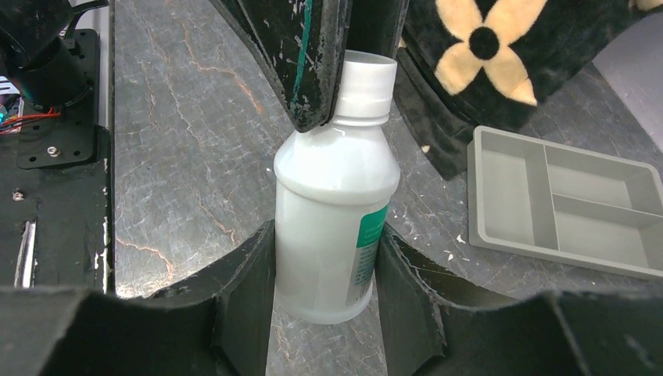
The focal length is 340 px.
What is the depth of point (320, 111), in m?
0.097
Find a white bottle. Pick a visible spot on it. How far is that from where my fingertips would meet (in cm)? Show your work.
Where the fingertips would meet: at (326, 227), depth ≈ 15.0 cm
White bottle: at (337, 171), depth ≈ 10.4 cm
Forward = object depth - fingertip depth = 10.4 - 15.0 = -4.6 cm
Right of the fingertips ≈ 0.4 cm
Down from the fingertips ≈ -2.2 cm
Total distance = √(forward² + right² + down²) = √((-4.6)² + 0.4² + (-2.2)²) = 5.1 cm
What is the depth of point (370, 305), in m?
0.331
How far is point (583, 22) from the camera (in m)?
0.348
